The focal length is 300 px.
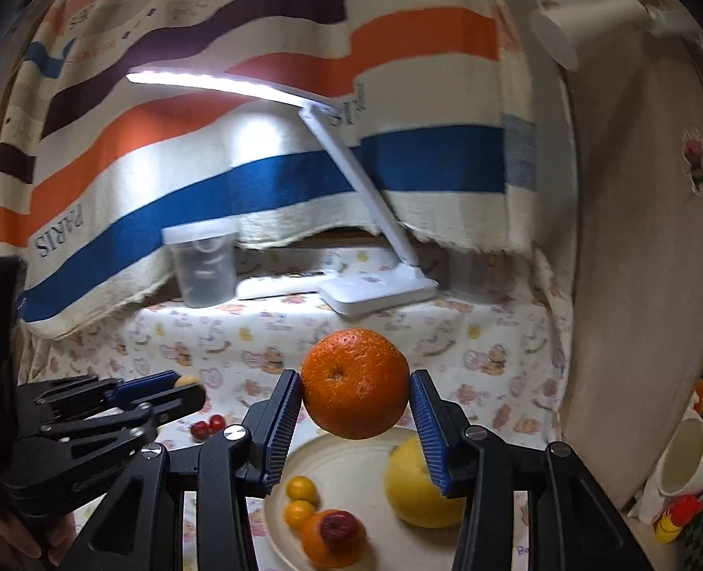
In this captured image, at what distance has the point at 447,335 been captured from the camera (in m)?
0.316

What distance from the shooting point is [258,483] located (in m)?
0.059

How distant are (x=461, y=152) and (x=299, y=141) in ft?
0.652

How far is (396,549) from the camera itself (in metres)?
0.160

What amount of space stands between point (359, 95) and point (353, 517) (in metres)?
0.385

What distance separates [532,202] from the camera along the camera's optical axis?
0.682ft

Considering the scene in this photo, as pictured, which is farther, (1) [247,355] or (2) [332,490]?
(1) [247,355]

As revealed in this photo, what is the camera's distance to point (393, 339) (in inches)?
12.50

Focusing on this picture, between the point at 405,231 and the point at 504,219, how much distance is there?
12.2cm

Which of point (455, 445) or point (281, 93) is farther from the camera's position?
point (281, 93)

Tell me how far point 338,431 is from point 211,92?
0.427m

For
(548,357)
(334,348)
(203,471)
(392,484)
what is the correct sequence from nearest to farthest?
(203,471)
(334,348)
(392,484)
(548,357)

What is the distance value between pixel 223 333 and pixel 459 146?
32.3 cm

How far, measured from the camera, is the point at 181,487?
58 mm

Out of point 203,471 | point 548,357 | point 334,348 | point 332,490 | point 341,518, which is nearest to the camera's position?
point 203,471

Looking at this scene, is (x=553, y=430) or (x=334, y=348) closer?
(x=334, y=348)

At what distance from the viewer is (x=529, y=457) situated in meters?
0.062

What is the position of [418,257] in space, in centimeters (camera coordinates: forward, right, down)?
(35.7, 8.3, -3.5)

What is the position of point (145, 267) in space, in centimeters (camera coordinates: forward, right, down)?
(32.2, -27.5, -2.7)

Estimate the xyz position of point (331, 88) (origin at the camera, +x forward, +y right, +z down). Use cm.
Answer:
(33.2, -2.8, -26.7)

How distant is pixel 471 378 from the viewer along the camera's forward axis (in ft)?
1.019

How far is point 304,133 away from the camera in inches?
13.09

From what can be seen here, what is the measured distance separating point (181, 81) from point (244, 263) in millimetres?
286
